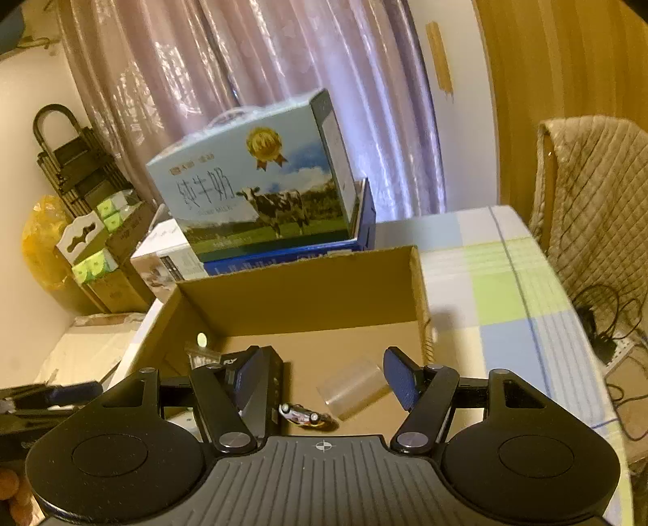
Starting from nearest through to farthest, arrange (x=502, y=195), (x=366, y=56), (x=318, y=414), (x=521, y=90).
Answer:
(x=318, y=414) → (x=521, y=90) → (x=502, y=195) → (x=366, y=56)

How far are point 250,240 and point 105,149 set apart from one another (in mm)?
1859

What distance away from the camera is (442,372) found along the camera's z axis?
0.089 metres

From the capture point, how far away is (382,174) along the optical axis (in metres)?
1.365

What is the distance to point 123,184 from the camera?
1.614 m

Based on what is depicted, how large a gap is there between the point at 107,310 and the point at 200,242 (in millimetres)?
1151

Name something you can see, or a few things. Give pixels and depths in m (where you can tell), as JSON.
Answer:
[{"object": "clear plastic cup", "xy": [352, 389]}, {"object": "small toy car", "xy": [304, 415], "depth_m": 0.314}, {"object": "checked tablecloth", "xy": [498, 291], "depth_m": 0.388}]

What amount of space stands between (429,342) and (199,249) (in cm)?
40.8

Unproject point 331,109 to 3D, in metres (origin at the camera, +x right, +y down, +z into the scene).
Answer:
(0.011, -0.243, 0.381)

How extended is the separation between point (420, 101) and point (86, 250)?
1615mm

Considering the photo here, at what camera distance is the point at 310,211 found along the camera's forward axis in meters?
0.403

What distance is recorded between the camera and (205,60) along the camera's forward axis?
1.049 m

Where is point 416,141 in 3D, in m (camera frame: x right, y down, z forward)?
(0.417, -0.623, 1.213)

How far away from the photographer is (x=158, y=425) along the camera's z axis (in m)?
0.056

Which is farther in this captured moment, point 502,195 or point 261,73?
point 261,73

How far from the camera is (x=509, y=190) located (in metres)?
0.504

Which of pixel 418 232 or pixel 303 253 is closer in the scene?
pixel 303 253

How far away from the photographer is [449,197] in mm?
1203
